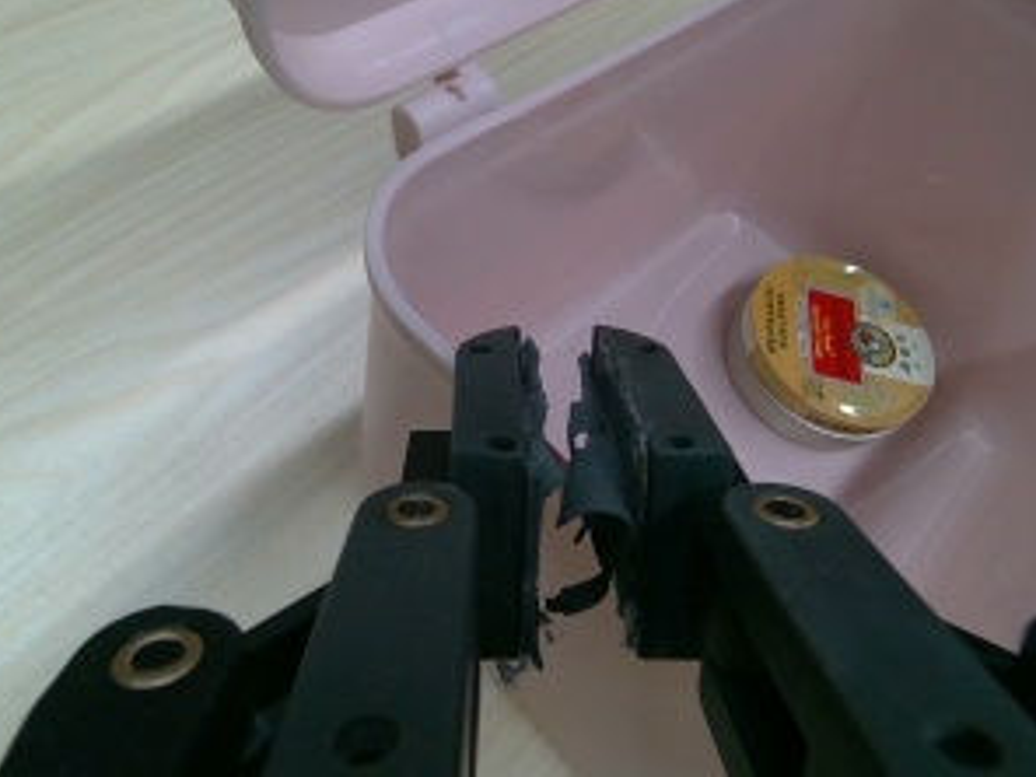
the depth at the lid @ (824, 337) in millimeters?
~265 mm
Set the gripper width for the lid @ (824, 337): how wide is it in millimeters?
~69 mm
